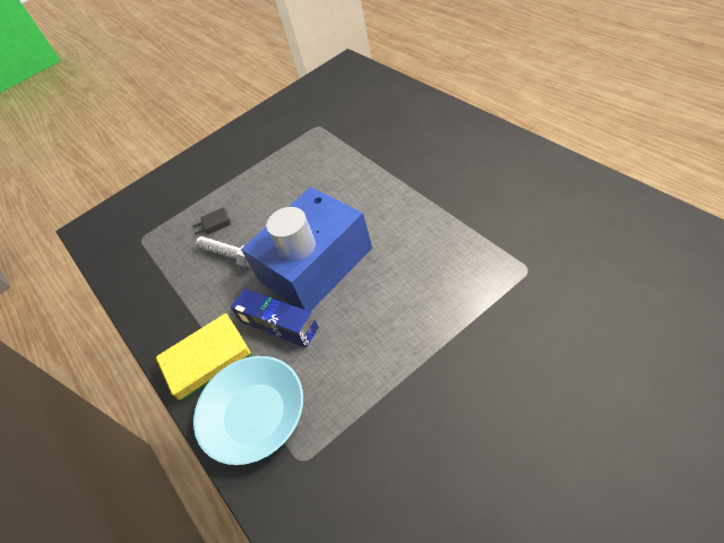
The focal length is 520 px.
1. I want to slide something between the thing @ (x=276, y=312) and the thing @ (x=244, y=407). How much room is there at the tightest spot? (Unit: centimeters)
3.8
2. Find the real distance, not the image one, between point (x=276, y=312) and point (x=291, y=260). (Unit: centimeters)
7.4
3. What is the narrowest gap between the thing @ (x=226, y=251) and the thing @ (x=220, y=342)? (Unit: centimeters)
9.3
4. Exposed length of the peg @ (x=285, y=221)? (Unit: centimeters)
5.2
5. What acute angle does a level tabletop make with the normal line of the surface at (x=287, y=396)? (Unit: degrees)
58
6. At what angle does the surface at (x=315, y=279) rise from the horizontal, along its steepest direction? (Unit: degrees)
90
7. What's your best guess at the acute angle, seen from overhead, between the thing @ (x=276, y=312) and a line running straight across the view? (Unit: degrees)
28
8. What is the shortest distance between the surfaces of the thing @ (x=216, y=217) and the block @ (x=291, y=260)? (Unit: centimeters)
13.8
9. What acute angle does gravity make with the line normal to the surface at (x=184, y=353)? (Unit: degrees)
0
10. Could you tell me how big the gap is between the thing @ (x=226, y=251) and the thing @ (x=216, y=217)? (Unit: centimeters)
2.1
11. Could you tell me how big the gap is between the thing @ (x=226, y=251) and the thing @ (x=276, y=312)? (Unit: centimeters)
6.5
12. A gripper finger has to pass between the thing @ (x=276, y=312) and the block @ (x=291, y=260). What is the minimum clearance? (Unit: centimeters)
1.3
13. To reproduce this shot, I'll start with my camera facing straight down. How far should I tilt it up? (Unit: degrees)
39
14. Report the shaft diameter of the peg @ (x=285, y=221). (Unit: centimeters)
5.3
